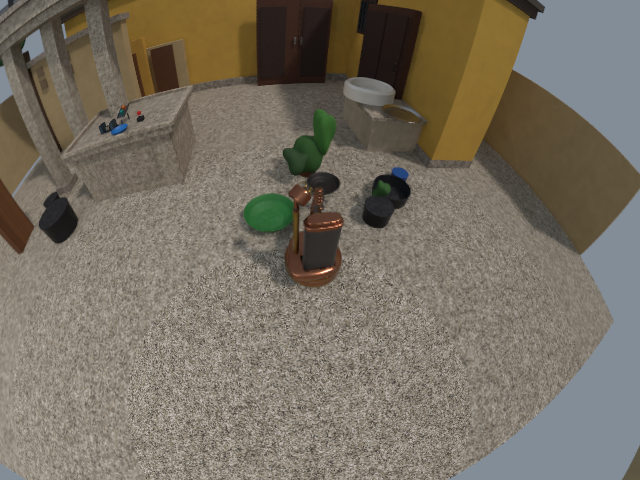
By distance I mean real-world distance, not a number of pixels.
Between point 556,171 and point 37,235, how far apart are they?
9545mm

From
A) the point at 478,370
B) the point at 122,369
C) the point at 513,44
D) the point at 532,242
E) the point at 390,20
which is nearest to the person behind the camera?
the point at 122,369

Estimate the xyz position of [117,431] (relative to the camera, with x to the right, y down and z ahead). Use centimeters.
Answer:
(-180.8, 171.0, 129.9)

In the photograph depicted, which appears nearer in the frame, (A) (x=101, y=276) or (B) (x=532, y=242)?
(A) (x=101, y=276)

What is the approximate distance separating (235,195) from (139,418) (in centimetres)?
276.8

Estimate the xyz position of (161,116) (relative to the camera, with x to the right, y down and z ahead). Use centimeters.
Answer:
(-209.0, -162.8, 264.8)

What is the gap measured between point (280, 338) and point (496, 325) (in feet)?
7.578

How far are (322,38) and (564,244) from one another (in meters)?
7.118

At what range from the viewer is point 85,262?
2289mm

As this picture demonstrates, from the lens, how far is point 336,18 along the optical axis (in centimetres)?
496.5

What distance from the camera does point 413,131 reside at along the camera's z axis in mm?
3846

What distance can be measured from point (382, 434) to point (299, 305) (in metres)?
1.388

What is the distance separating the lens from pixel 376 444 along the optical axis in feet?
5.140

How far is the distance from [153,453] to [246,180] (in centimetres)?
334.6

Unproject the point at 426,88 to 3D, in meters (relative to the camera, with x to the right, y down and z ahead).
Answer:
(1.736, -2.469, 3.414)

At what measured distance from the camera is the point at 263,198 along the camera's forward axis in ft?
9.904

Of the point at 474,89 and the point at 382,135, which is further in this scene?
the point at 382,135

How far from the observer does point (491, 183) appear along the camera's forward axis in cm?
393.1

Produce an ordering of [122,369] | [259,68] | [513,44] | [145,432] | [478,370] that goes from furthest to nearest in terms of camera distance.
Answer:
[259,68] → [513,44] → [478,370] → [122,369] → [145,432]

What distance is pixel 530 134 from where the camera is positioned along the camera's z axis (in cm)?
377.0

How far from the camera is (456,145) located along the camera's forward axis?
11.864 feet

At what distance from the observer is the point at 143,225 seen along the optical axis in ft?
8.954

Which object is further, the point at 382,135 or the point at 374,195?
the point at 382,135
